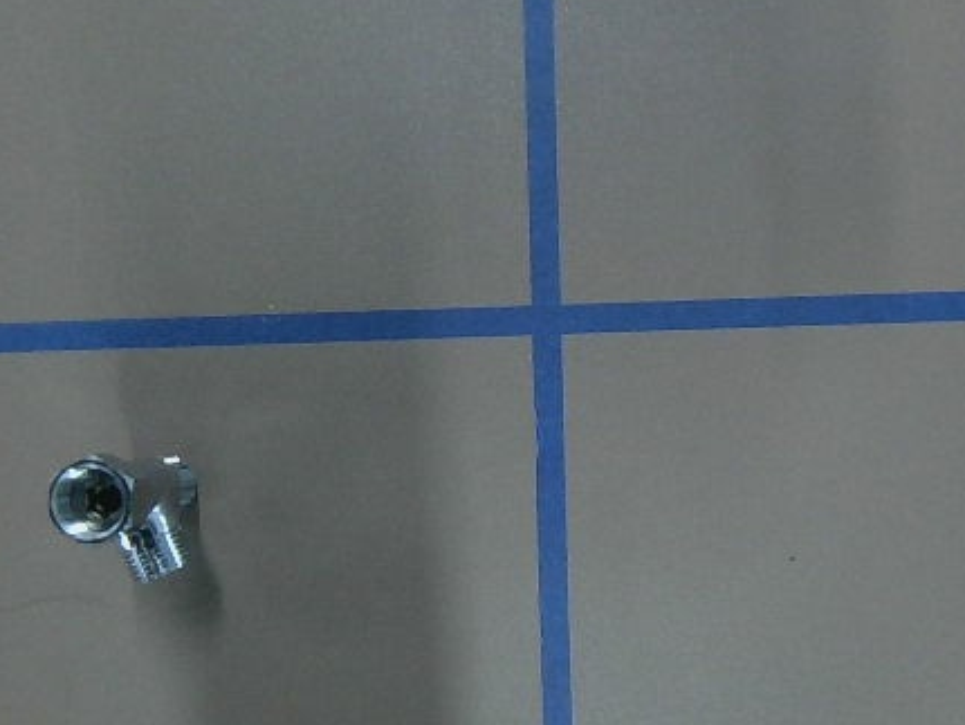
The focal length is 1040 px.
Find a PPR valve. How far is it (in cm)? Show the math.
Pixel: (104, 497)
Edges: (52, 519), (180, 519)
Apparent size = 180 - 52 = 128 px
True size: about 3.9 cm
Distance from the camera = focal length * true size / apparent size = 1040 * 3.9 / 128 = 31.7 cm
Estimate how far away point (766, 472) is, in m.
0.354
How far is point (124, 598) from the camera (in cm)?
35.6
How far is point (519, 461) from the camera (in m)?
0.354
